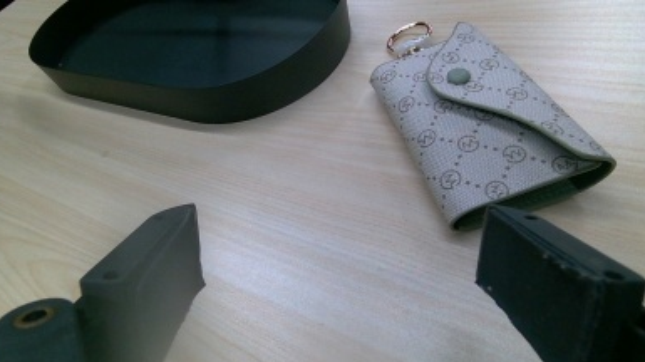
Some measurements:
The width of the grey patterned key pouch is 2.4 in.
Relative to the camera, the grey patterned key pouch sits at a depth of 5.8 in.
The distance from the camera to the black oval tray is 11.1 in.
